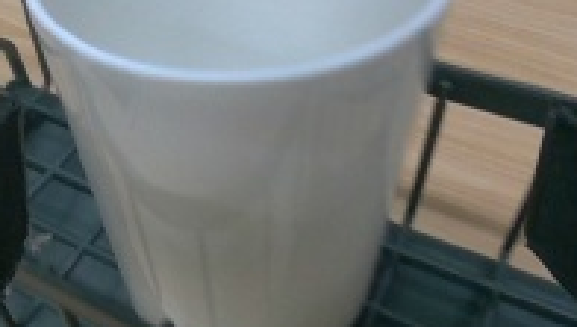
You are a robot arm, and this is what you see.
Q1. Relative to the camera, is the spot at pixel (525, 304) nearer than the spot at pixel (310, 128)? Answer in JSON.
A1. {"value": false}

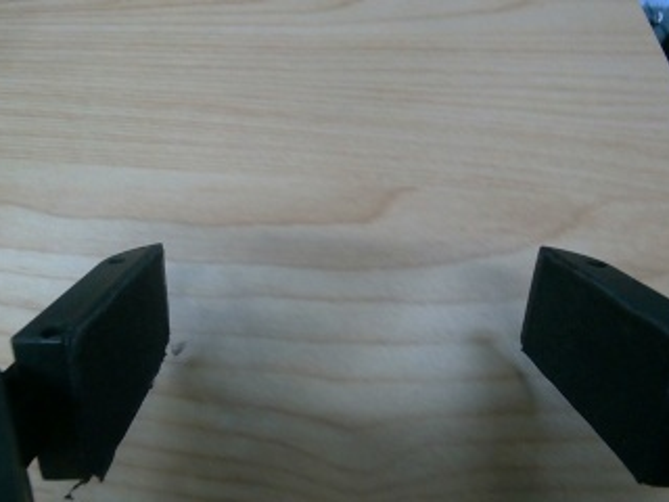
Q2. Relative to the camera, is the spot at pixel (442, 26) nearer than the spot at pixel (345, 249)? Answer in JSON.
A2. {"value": false}

